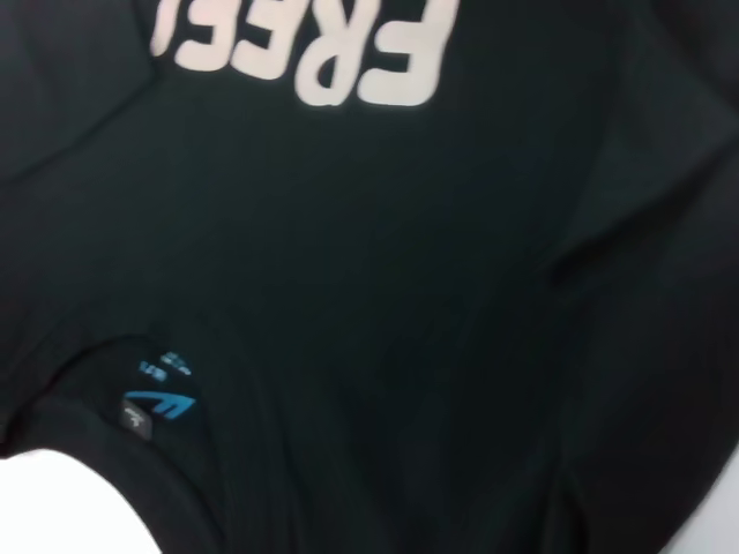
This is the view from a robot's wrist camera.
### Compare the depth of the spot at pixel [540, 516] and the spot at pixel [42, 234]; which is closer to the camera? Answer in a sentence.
The spot at pixel [540, 516] is nearer the lens.

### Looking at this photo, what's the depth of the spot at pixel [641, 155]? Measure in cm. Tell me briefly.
Looks like 21.3 cm.

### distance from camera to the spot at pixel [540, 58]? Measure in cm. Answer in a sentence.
It's about 24.0 cm away.

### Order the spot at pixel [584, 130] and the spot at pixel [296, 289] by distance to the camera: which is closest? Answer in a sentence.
The spot at pixel [584, 130] is closest.

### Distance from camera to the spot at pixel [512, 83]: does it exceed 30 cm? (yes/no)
No.

